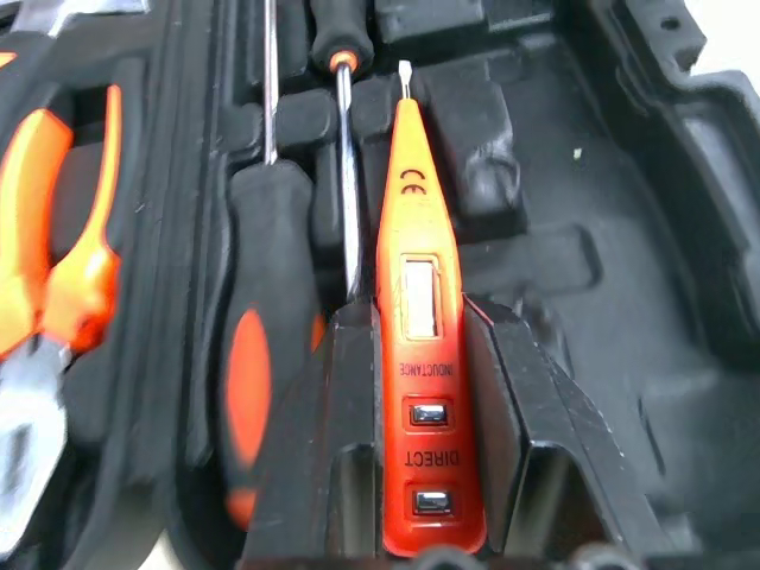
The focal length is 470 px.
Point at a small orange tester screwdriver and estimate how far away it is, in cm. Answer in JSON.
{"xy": [431, 481], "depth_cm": 7.7}
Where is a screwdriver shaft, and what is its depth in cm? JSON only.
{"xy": [349, 190], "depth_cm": 13.0}
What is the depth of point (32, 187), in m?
0.148
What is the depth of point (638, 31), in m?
0.123
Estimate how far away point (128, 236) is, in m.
0.124
